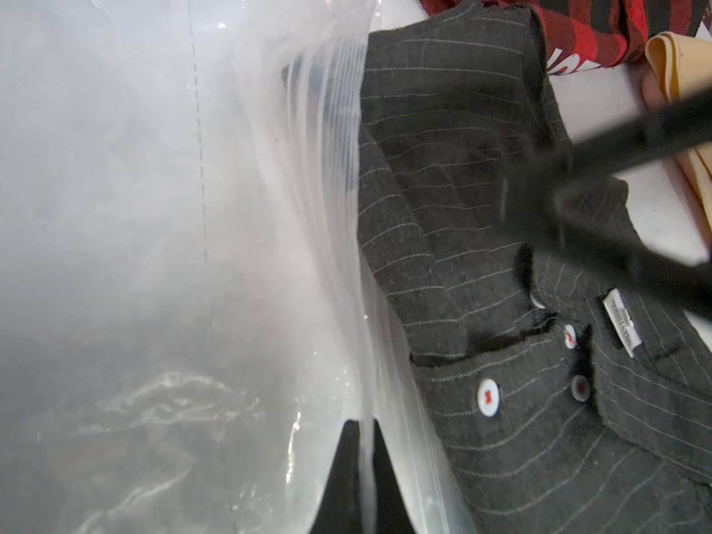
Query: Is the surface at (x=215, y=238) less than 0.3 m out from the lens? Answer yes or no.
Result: Yes
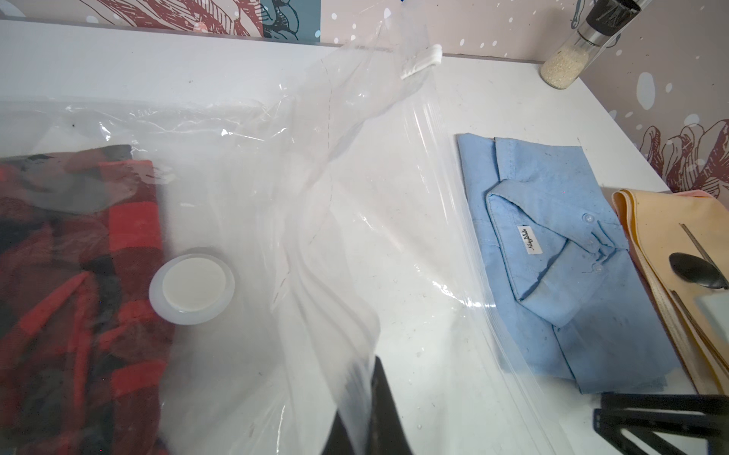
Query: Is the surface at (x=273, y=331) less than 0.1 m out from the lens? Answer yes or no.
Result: No
